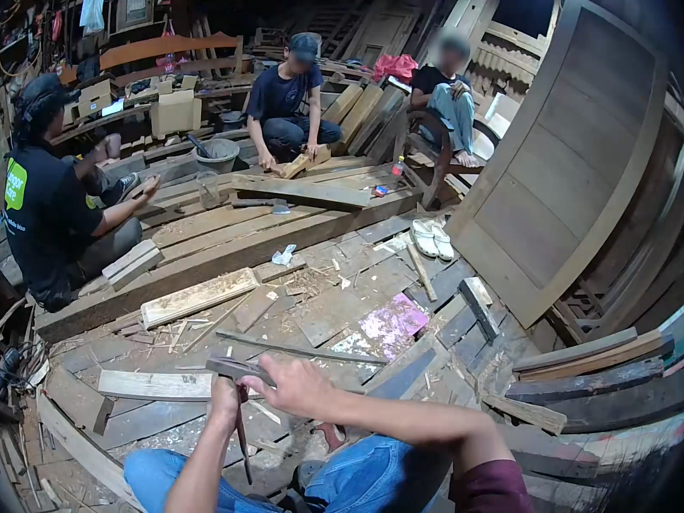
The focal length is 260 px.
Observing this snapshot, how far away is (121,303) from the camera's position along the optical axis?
27.35 inches

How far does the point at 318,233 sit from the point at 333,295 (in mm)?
303

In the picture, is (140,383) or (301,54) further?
(301,54)

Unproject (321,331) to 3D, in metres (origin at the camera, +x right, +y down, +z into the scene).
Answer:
(-0.074, 0.277, 0.937)

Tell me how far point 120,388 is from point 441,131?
1.94 m

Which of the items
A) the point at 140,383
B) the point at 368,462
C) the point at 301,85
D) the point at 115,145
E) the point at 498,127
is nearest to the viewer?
the point at 368,462

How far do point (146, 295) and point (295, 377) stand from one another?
2.546 feet

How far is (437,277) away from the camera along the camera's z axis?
1.26 meters

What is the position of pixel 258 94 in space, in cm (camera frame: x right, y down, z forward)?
(-46.1, -92.4, 123.5)

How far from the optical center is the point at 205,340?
78.7 centimetres

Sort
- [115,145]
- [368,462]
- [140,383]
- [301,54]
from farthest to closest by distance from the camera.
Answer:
[301,54], [115,145], [140,383], [368,462]

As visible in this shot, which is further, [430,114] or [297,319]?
[430,114]

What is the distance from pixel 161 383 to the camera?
0.60 m

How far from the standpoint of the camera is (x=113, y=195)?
965mm

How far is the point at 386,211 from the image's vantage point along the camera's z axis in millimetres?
1457

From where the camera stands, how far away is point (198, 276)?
88.9cm

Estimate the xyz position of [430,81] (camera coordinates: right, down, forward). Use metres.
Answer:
(0.623, -1.187, 1.428)

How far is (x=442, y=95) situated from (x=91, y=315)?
196.2 centimetres

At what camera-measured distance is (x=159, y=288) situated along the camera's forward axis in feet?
2.55

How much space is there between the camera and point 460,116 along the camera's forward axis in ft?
4.17

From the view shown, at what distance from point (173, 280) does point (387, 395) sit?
0.87m

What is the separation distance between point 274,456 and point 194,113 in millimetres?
1850
